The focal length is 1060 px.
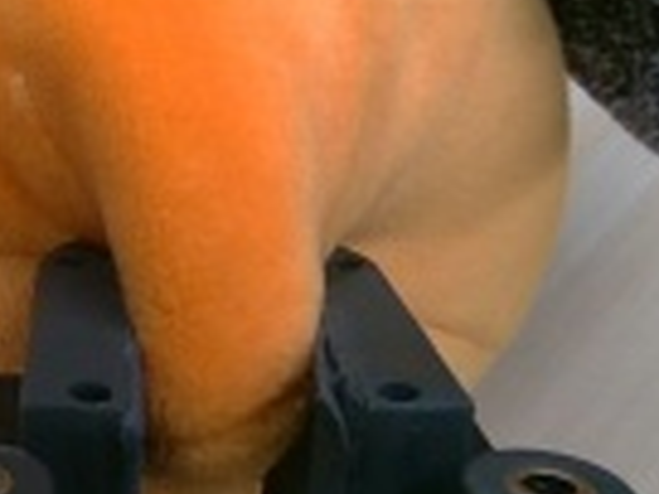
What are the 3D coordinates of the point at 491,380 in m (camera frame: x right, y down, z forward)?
(0.034, 0.029, 0.238)

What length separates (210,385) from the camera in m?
0.087

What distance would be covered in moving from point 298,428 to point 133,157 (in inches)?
1.11

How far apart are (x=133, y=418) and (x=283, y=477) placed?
0.073 ft

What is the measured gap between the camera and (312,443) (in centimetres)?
8.3

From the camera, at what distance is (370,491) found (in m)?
0.078

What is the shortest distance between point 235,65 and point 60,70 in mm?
14

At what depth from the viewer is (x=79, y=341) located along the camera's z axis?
8.2 cm

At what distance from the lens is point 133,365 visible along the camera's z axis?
0.081m

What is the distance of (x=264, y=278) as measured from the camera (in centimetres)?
8.7

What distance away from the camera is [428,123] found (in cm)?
10.6

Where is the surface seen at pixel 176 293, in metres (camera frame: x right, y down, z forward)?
(-0.013, 0.004, 0.085)

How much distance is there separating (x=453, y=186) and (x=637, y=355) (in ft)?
0.516

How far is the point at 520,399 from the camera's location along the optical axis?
23.8cm

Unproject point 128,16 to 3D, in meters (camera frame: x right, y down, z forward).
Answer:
(-0.016, -0.018, 0.082)

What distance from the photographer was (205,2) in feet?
0.273
